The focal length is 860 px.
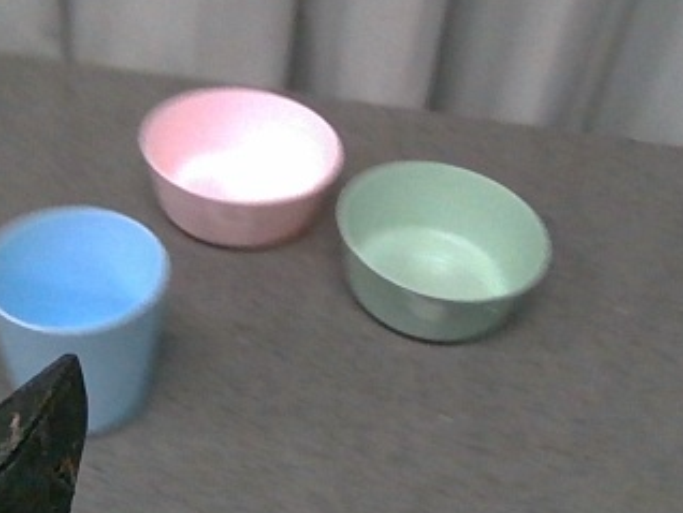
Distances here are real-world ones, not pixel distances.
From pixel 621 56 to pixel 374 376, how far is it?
389 millimetres

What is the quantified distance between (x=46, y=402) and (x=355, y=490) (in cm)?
32.6

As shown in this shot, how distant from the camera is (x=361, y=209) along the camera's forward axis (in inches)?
20.14

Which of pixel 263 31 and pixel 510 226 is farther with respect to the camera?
pixel 263 31

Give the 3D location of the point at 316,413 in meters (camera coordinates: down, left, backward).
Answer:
(0.077, 0.012, -0.431)

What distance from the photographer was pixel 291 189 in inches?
21.87

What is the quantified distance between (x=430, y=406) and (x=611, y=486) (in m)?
0.10

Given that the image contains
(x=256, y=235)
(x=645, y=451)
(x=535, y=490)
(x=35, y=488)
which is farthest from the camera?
(x=256, y=235)

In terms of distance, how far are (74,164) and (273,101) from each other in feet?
0.45

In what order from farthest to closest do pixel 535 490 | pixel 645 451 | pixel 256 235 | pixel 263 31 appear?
pixel 263 31 > pixel 256 235 > pixel 645 451 > pixel 535 490

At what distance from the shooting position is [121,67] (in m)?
0.65

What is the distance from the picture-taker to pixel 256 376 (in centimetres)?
44.3

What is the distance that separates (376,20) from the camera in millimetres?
630

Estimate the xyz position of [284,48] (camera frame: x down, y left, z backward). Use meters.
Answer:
(-0.161, 0.044, -0.649)

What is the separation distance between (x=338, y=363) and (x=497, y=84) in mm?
329

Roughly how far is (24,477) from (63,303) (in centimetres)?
33.7

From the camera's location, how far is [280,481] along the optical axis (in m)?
0.40

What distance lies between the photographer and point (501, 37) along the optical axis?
0.66 metres

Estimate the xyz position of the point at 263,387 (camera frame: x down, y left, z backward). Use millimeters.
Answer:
(65, 39, -437)

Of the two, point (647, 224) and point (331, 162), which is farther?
point (647, 224)

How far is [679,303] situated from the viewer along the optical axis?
535 millimetres

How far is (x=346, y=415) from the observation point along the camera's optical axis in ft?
1.42

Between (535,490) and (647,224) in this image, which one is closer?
(535,490)
